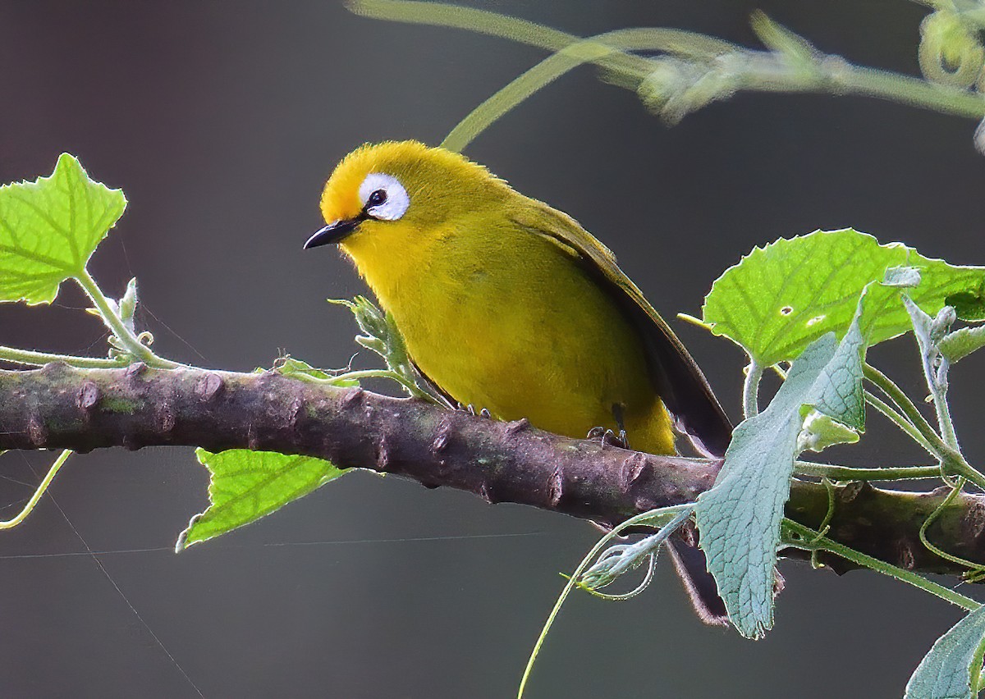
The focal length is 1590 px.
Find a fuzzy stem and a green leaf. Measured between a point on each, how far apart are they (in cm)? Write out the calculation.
Fuzzy stem: at (119, 326), depth ≈ 33.0 cm
Green leaf: at (769, 468), depth ≈ 28.1 cm
Offset in the image plane ≈ 12.9 cm
Depth offset = 33.0 - 28.1 = 4.9 cm
Total distance = √(offset in the image plane² + depth offset²) = √(12.9² + 4.9²) = 13.8 cm
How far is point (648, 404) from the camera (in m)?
0.450
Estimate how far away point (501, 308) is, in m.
0.429
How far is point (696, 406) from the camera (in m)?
0.409
